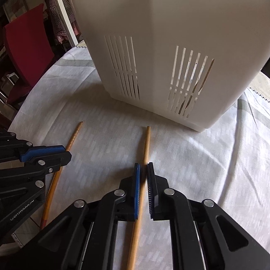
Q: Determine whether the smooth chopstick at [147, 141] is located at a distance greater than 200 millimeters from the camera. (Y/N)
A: N
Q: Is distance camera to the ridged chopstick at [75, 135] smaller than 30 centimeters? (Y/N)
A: Y
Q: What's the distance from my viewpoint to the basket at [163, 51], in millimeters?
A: About 67 millimeters.
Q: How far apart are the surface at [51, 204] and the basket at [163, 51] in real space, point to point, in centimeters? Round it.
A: Roughly 20 centimeters.
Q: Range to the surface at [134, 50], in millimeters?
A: 77 millimeters from the camera.
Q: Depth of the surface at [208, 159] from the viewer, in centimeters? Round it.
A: Looks like 12 centimeters.
